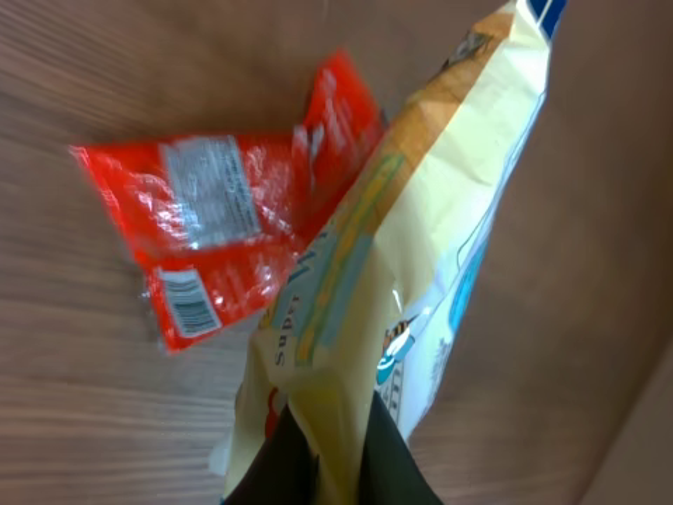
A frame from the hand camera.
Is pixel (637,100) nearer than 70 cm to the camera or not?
Yes
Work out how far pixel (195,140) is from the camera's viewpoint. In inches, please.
7.2
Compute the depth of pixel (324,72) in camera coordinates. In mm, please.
231
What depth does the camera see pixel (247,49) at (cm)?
21.1
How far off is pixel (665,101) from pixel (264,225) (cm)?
48.1
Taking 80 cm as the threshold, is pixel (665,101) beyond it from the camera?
No
